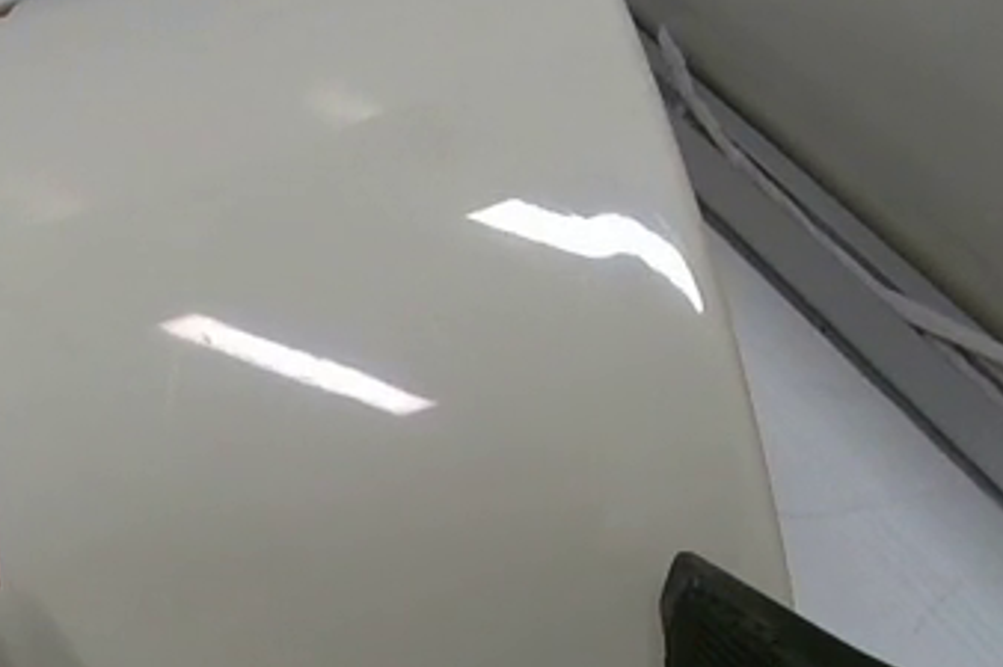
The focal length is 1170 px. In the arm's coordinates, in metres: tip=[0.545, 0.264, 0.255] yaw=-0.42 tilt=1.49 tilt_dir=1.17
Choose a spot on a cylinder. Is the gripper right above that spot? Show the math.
Cylinder: pixel (304, 463)
Spot straight below the gripper: (326, 602)
Gap right in the picture ≈ -0.002 m
Gap up in the picture ≈ 0.016 m
Picture right, in the arm's axes = (cos(yaw), sin(yaw)) = (cos(-0.42), sin(-0.42)) = (0.913, -0.408)
Picture up, in the arm's axes = (-sin(yaw), cos(yaw)) = (0.408, 0.913)
Move = gap right · picture right + gap up · picture up = -0.002 · (0.913, -0.408) + 0.016 · (0.408, 0.913) = (0.005, 0.015) m
Goal = tip + move = (0.545, 0.264) + (0.005, 0.015) = (0.550, 0.279) m
Distance to move = √(0.005² + 0.015²) = 0.016 m
Lined up (within 0.02 m)? 0.016 < 0.02, so yes
